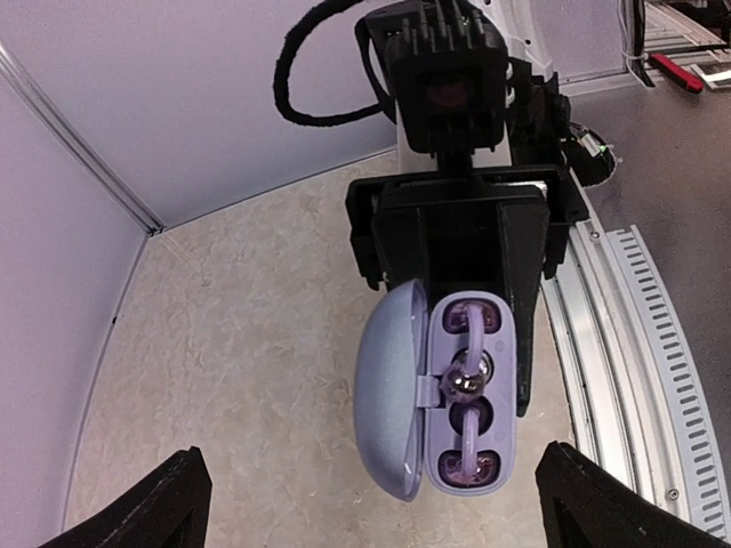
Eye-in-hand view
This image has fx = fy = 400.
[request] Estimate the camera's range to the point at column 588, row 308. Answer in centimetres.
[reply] ~35.4 centimetres
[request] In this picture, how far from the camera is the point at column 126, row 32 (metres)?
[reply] ~0.499 metres
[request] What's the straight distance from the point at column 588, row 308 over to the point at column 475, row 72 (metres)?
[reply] ~0.325 metres
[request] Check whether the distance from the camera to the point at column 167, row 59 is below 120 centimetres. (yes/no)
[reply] yes
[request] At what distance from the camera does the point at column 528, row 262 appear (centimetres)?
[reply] ~13.7 centimetres
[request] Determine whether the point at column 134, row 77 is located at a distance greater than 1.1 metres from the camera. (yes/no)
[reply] no
